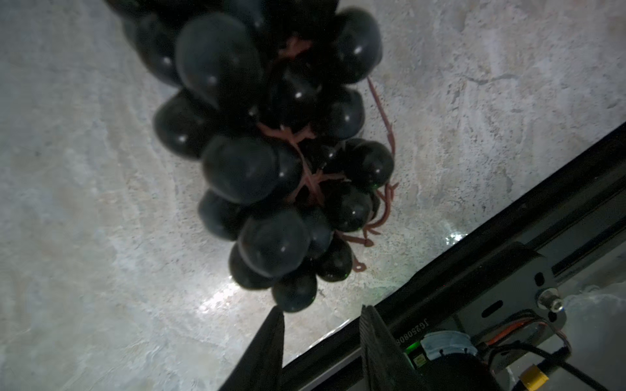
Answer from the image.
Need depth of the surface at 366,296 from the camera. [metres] about 0.139 m
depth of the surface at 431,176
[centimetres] about 12.5 cm
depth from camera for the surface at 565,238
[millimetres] about 148 mm
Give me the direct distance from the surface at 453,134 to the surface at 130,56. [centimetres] about 15.8 cm
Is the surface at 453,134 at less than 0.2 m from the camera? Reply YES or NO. YES
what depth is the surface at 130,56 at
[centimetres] about 9.3 cm
